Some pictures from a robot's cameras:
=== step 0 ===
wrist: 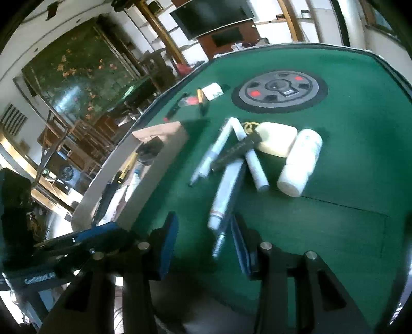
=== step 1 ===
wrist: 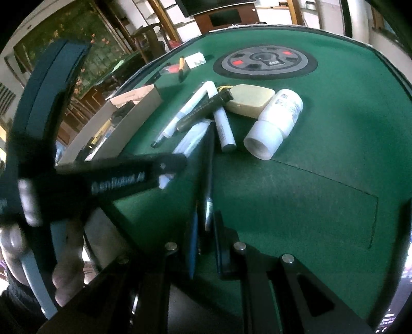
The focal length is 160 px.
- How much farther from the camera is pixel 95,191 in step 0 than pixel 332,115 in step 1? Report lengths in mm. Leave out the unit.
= 195
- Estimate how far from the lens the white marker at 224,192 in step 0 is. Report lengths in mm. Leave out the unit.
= 185
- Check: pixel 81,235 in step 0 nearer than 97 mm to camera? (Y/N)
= N
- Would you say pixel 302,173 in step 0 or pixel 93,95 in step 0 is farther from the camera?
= pixel 93,95 in step 0
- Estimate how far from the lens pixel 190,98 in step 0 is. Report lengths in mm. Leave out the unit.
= 420
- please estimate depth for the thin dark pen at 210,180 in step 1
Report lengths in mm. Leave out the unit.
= 140
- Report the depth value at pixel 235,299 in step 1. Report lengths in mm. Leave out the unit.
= 89
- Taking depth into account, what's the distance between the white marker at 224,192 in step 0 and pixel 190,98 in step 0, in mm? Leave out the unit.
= 343
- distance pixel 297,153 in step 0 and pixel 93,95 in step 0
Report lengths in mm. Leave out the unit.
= 3323
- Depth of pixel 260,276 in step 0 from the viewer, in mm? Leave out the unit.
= 63
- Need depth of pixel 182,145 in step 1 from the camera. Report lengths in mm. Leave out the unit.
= 172
